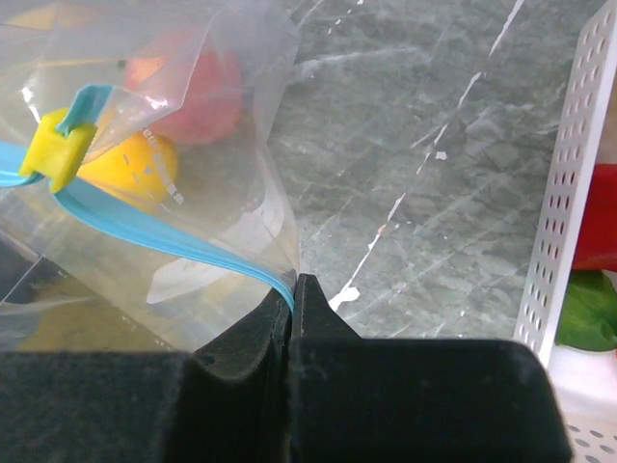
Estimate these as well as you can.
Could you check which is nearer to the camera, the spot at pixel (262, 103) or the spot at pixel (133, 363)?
spot at pixel (133, 363)

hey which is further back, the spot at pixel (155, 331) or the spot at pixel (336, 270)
spot at pixel (155, 331)

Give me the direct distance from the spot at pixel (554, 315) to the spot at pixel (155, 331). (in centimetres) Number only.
31.9

